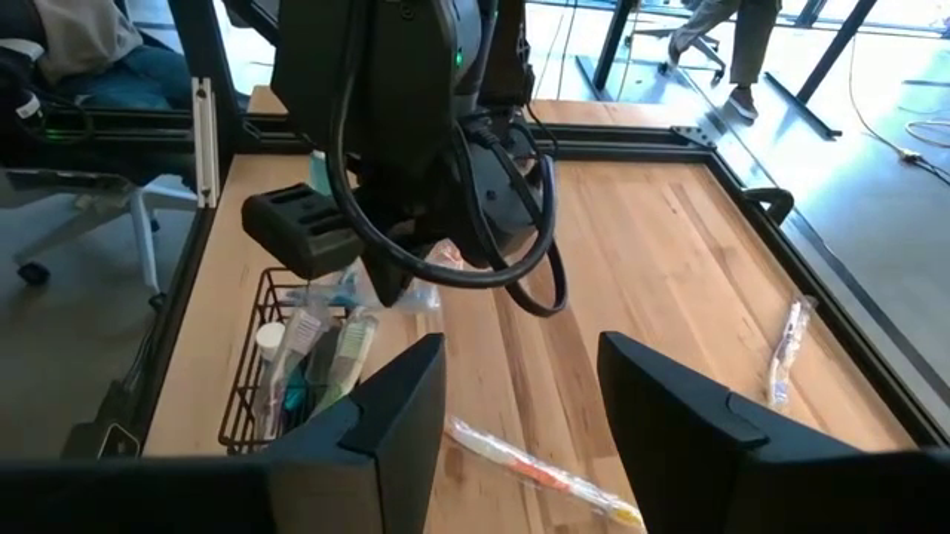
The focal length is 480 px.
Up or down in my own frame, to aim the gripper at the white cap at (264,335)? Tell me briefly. Shift down.
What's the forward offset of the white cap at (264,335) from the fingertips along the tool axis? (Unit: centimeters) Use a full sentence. The along-axis distance from the fingertips to the white cap at (264,335) works out to 21.9 cm.
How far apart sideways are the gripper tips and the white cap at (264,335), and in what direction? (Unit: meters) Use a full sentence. The sideways correction needed to align the end effector with the white cap at (264,335) is 0.175 m to the left.
